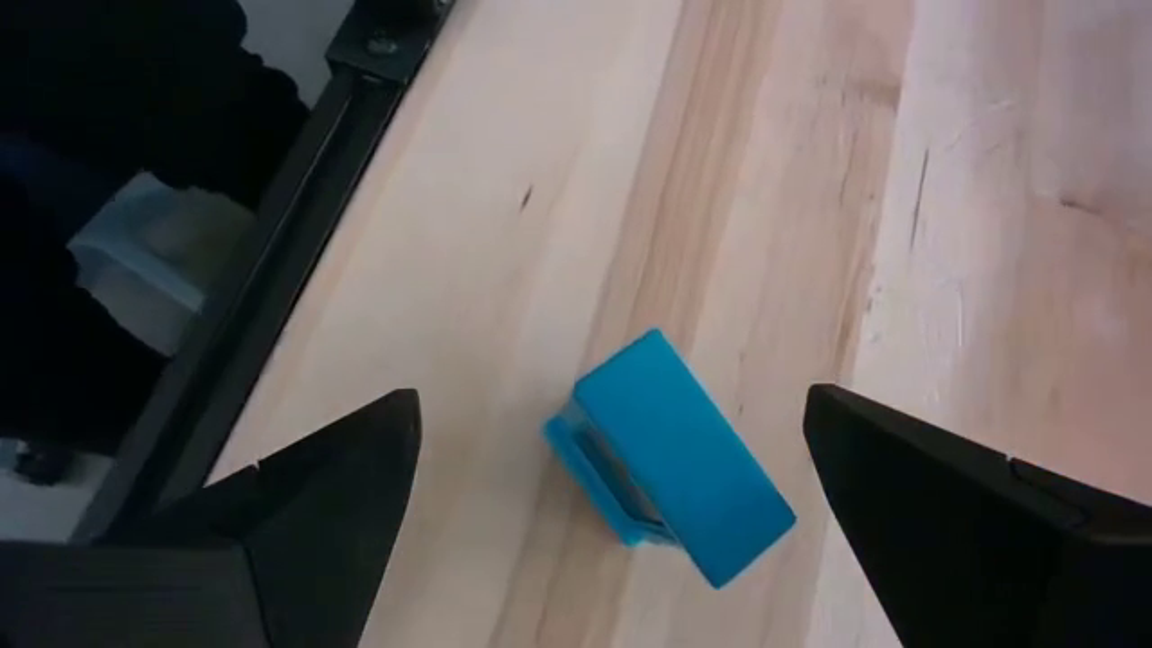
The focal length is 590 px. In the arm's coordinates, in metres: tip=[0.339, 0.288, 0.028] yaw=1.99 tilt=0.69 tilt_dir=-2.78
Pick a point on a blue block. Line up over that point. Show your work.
Blue block: at (681, 458)
Spot straight below the gripper: (630, 424)
Gap right in the picture ~ 0.004 m
Gap up in the picture ~ -0.009 m
Picture right, in the arm's axes = (cos(yaw), sin(yaw)) = (cos(1.99), sin(1.99)) = (-0.407, 0.913)
Picture up, in the arm's axes = (-sin(yaw), cos(yaw)) = (-0.913, -0.407)
Move = gap right * picture right + gap up * picture up = 0.004 * (-0.407, 0.913) + (-0.009) * (-0.913, -0.407) = (0.007, 0.007) m
Target = tip + move = (0.339, 0.288) + (0.007, 0.007) = (0.346, 0.295) m
Distance to move = sqrt(0.007**2 + 0.007**2) = 0.010 m
Lined up already (within 0.02 m)? 0.010 < 0.02, so yes
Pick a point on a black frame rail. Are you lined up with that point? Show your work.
Black frame rail: at (270, 308)
Spot straight below the gripper: (630, 424)
Gap right in the picture ~ -0.084 m
Gap up in the picture ~ 0.032 m
Picture right, in the arm's axes = (cos(yaw), sin(yaw)) = (cos(1.99), sin(1.99)) = (-0.407, 0.913)
Picture up, in the arm's axes = (-sin(yaw), cos(yaw)) = (-0.913, -0.407)
Move = gap right * picture right + gap up * picture up = -0.084 * (-0.407, 0.913) + 0.032 * (-0.913, -0.407) = (0.005, -0.090) m
Target = tip + move = (0.339, 0.288) + (0.005, -0.090) = (0.344, 0.198) m
Distance to move = sqrt(0.005**2 + (-0.090)**2) = 0.090 m
Lined up (within 0.02 m)? 0.090 >= 0.02, so no
